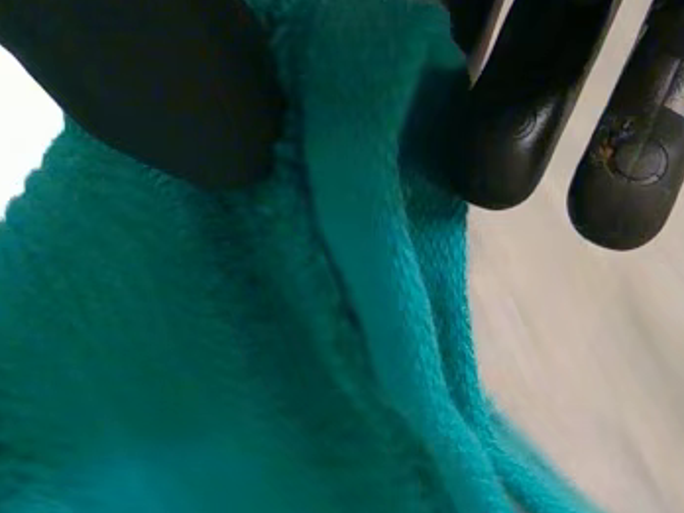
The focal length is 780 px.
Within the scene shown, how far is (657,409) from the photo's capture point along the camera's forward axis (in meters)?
0.543

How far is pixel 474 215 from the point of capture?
59.7 centimetres

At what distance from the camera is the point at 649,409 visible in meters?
0.545

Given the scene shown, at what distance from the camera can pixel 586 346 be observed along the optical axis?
56.3 cm

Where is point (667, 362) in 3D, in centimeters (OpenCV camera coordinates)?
(23.0, 7.5, 53.9)

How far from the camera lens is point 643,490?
54.9cm

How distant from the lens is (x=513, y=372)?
588 mm

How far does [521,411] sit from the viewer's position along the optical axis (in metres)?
0.586

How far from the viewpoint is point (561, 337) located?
57.2cm

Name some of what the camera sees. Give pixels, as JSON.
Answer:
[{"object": "towel", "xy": [152, 486]}]
